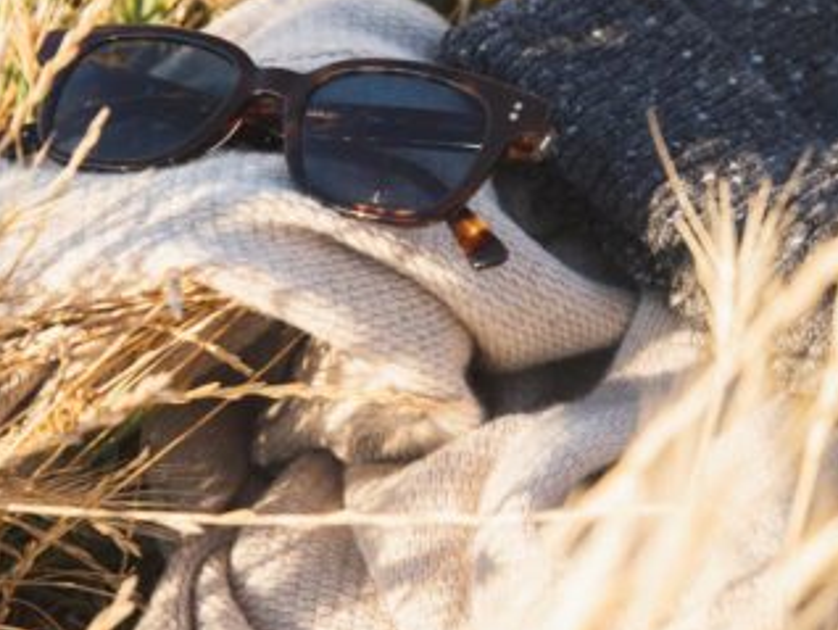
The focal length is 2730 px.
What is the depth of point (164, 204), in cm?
70.1
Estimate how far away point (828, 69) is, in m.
0.801
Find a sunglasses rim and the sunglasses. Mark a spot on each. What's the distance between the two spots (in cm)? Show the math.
Sunglasses rim: pixel (291, 98), depth ≈ 72.5 cm
Sunglasses: pixel (296, 114), depth ≈ 72.1 cm
Difference across the image ≈ 0.5 cm
Depth difference = 72.5 - 72.1 = 0.4 cm
Straight-line distance = sqrt(difference across the image^2 + depth difference^2) = sqrt(0.5^2 + 0.4^2) = 0.6 cm
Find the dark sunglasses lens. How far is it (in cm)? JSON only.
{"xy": [140, 101], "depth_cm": 73.7}
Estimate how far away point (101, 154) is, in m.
0.733
